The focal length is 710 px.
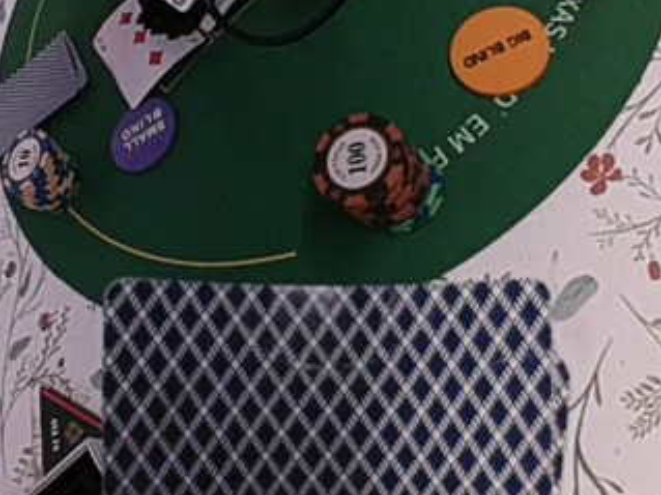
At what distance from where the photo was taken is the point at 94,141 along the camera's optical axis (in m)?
0.42

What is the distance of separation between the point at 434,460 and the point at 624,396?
0.700 ft

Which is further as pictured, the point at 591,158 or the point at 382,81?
the point at 382,81

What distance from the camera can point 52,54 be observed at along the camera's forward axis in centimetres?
45.4

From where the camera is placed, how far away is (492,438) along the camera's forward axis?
0.257ft

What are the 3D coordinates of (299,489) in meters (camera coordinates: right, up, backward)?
(-0.003, -0.028, -0.077)

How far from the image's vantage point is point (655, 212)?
27.4cm

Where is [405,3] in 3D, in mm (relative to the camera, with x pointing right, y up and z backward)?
(39, 127, -351)

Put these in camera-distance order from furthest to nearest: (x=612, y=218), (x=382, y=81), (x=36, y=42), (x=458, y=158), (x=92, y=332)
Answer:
(x=36, y=42) → (x=92, y=332) → (x=382, y=81) → (x=458, y=158) → (x=612, y=218)

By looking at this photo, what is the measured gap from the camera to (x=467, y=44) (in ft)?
1.07

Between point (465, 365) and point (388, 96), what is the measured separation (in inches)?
10.83

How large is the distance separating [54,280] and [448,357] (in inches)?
14.61

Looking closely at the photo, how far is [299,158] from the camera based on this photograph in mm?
352

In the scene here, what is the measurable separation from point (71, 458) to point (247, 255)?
5.32 inches

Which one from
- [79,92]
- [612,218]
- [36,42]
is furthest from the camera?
[36,42]

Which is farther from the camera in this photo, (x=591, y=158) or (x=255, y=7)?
(x=255, y=7)

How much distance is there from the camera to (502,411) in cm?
7.9

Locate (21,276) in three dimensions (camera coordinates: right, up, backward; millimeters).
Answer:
(-195, -20, -419)

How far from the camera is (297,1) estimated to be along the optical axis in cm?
38.3

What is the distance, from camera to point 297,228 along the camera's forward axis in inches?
13.43

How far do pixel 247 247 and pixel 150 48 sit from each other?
0.505 feet

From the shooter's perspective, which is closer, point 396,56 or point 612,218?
point 612,218

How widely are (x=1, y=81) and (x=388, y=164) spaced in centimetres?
35.7
